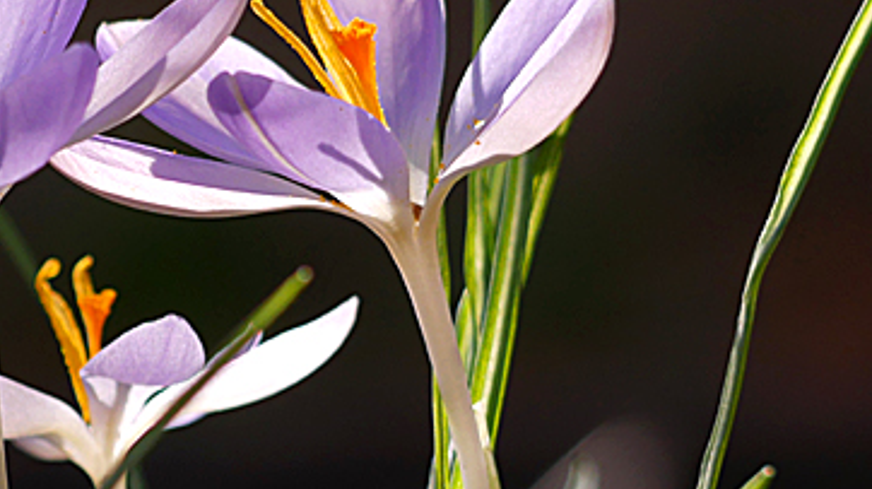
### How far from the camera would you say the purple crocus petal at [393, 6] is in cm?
21.3 centimeters

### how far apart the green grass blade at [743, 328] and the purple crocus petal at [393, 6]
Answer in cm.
4.9 centimeters

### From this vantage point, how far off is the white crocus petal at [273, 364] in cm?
21.4 centimeters

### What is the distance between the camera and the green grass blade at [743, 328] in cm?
20.8 centimeters

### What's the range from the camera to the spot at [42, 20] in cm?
19.5 centimeters

